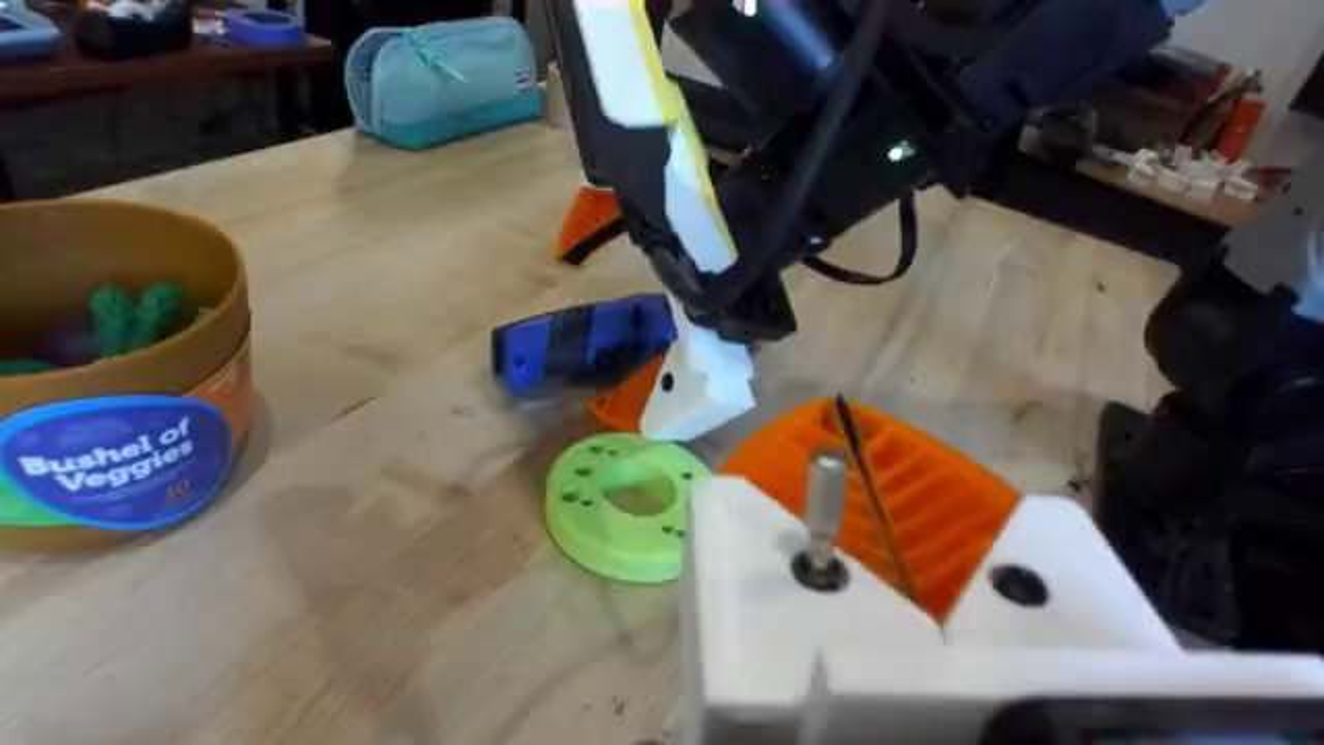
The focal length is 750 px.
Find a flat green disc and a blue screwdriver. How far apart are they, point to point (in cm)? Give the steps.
Flat green disc: pixel (627, 503), depth ≈ 38.3 cm
Blue screwdriver: pixel (586, 340), depth ≈ 44.5 cm
Offset across the image ≈ 9.0 cm
Depth offset = 44.5 - 38.3 = 6.2 cm
Straight-line distance = √(offset across the image² + depth offset²) = √(9.0² + 6.2²) = 10.9 cm
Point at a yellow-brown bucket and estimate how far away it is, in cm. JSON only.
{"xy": [125, 383], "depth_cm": 27.8}
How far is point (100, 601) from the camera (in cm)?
29.8
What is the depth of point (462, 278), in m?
0.544
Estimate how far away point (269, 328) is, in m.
0.457
